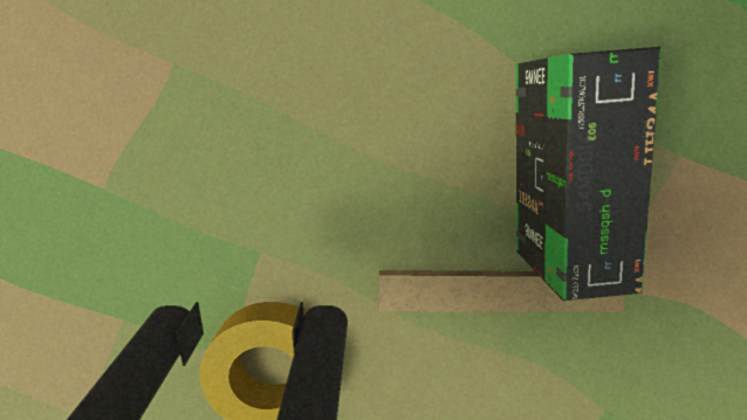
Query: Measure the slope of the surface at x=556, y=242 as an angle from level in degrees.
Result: 90°.
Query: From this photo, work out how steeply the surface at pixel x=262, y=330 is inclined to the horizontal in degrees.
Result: 0°.
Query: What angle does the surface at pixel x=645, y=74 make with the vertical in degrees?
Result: 90°.
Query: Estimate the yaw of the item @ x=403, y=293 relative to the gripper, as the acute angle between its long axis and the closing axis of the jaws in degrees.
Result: 1°.
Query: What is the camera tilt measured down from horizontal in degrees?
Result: 76°.
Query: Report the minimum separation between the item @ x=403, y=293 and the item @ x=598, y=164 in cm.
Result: 1.0 cm.
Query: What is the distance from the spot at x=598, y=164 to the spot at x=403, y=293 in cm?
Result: 10.0 cm.
